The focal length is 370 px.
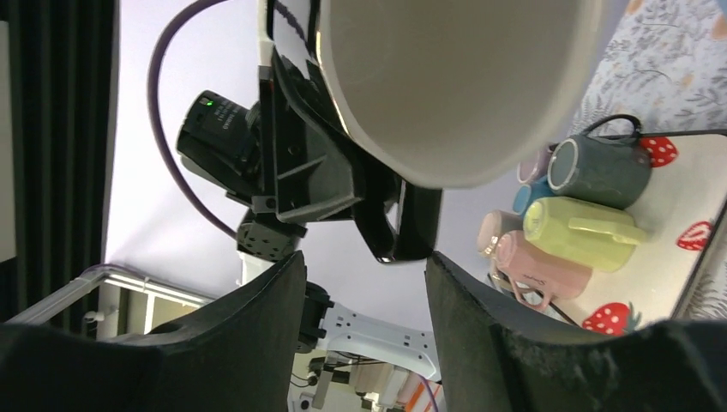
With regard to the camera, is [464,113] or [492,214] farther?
[492,214]

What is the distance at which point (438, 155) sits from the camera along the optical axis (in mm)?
112

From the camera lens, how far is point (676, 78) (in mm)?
465

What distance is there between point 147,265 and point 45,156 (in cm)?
152.1

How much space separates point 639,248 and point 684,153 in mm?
117

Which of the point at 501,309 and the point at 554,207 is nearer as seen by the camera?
the point at 501,309

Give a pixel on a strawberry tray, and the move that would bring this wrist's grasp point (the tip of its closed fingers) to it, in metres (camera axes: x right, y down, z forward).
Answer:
(686, 197), offset (0.345, -0.032, 0.245)

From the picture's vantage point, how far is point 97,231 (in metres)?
2.23

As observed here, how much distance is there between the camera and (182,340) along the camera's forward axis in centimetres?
6.2

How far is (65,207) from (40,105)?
0.59m

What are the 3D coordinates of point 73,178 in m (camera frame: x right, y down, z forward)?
(-1.669, -0.178, 2.083)

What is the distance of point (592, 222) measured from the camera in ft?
1.41

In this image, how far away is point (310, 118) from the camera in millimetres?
178

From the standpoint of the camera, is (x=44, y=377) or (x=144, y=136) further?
(x=144, y=136)

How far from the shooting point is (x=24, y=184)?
1842mm

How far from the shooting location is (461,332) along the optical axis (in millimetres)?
90

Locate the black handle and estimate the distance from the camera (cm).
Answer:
(416, 215), 11.9 cm

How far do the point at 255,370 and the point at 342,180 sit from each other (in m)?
0.09

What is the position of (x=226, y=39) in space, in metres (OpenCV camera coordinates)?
(-0.270, -0.328, 0.709)
